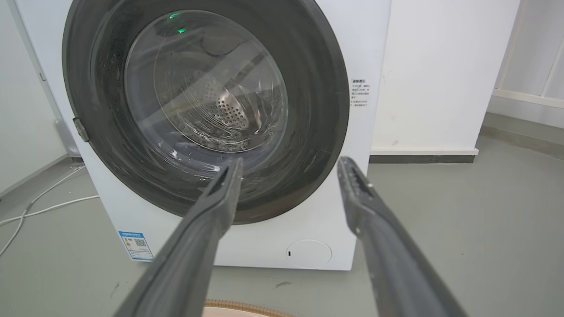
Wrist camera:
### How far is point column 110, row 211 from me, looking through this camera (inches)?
About 24 in.

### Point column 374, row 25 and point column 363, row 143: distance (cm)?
About 20 cm.

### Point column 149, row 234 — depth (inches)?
About 25 in.

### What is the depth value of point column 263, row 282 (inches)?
About 26 in.

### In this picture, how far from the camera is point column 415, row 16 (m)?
About 0.80 m.

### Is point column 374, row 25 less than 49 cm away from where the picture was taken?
Yes.

